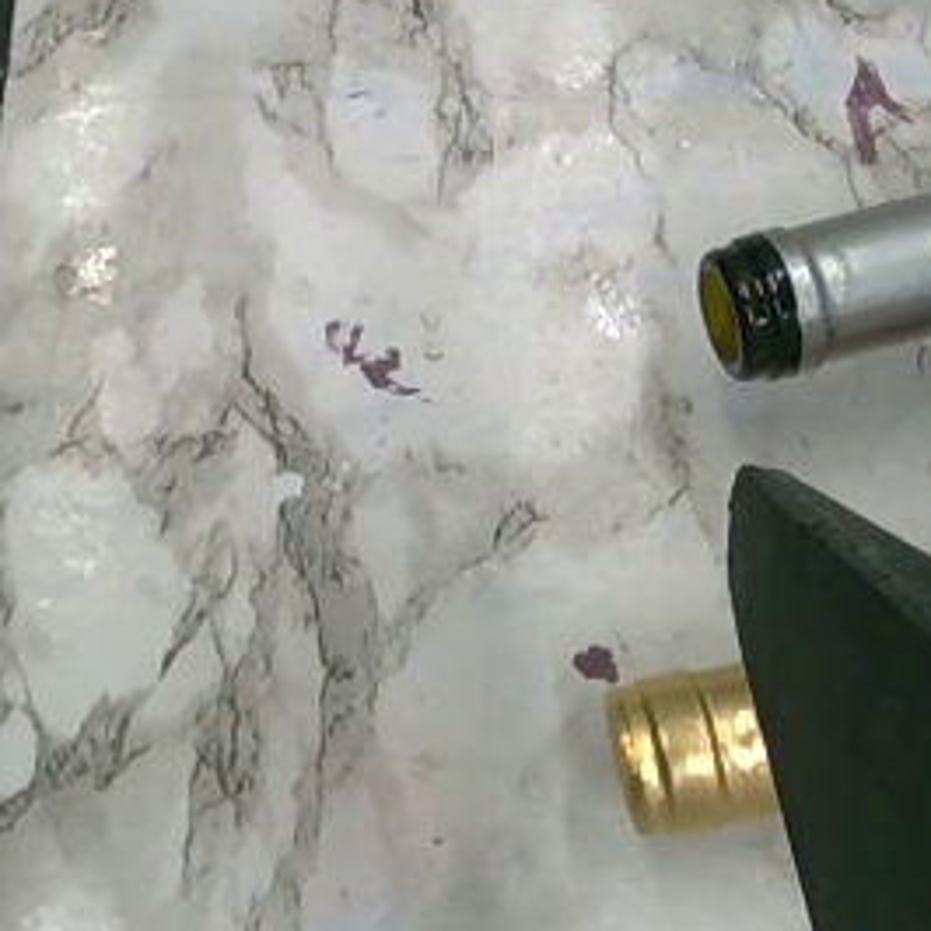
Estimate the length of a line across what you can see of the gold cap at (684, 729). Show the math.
Physical size ≈ 2.7 cm
Edge pixels: (671, 672), (707, 826)
Size in the image = √((707 − 671)² + (826 − 672)²) = 158 px
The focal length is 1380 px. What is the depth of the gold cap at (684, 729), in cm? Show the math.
Distance from the camera = focal length × physical size ÷ size in the image = 1380 × 2.7 ÷ 158 = 23.6 cm
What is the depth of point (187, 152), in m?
0.328
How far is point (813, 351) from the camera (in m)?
0.259
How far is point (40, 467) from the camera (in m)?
0.305
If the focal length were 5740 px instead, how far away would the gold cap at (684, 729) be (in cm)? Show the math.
Distance from the camera = focal length × physical size ÷ size in the image = 5740 × 2.7 ÷ 158 = 98.1 cm
